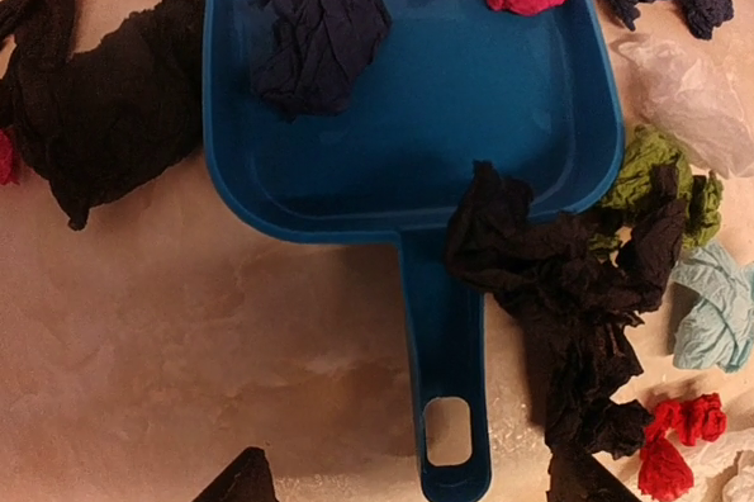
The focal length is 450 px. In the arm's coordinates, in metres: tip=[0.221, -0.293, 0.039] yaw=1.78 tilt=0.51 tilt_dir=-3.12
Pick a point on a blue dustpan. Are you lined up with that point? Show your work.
Blue dustpan: pixel (469, 83)
Going straight down, the gripper lands at: (399, 421)
Offset right in the image ≈ 0.023 m
Offset up in the image ≈ 0.103 m
Image right, in the arm's axes = (cos(yaw), sin(yaw)) = (cos(1.78), sin(1.78)) = (-0.208, 0.978)
Image up, in the arm's axes = (-sin(yaw), cos(yaw)) = (-0.978, -0.208)
Move = offset right * image right + offset up * image up = 0.023 * (-0.208, 0.978) + 0.103 * (-0.978, -0.208) = (-0.106, 0.001) m
New position = tip + move = (0.221, -0.293) + (-0.106, 0.001) = (0.115, -0.292) m
Length of the move = sqrt((-0.106)^2 + 0.001^2) = 0.106 m
Lined up (within 0.02 m)? 0.106 >= 0.02, so no
